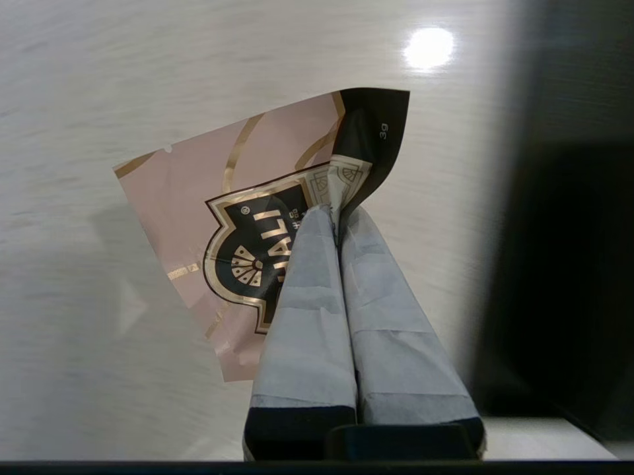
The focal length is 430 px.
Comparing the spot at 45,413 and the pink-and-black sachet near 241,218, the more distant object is the spot at 45,413.
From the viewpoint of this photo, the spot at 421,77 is 214 mm away.
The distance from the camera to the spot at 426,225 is 227 mm.
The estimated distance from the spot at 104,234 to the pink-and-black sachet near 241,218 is 93 mm.
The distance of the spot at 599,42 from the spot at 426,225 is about 122 mm.
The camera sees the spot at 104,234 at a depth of 198 mm.
